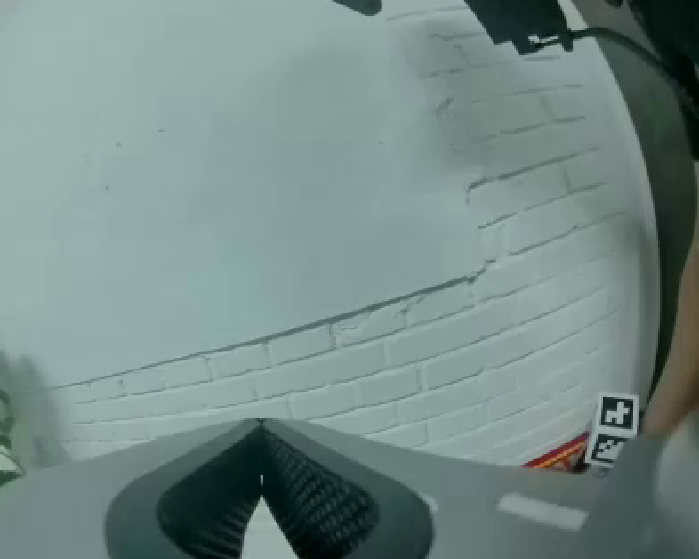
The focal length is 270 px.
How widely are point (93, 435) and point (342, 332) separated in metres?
0.683

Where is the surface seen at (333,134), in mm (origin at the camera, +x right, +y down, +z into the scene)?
(-15, -205, 362)

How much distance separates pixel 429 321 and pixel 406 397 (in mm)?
137

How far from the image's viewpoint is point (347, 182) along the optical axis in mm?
375

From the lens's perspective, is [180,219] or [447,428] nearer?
[180,219]

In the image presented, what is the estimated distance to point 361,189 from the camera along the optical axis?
0.379 m

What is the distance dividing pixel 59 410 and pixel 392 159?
0.945 metres

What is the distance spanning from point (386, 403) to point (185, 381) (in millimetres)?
361

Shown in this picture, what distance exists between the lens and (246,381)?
413mm

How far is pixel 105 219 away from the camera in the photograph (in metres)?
0.338

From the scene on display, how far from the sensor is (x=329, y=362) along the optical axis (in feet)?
1.373

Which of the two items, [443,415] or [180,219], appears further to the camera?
[443,415]

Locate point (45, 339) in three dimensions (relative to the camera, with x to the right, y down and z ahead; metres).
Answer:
(-0.682, 0.134, 0.353)

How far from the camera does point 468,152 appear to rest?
0.386 m

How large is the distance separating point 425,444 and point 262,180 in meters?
0.533

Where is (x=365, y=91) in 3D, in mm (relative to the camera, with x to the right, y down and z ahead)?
(36, -269, 357)

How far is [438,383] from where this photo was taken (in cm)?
44.1

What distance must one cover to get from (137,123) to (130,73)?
0.346 ft

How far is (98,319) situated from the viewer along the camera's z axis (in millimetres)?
365

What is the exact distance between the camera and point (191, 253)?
36.7cm
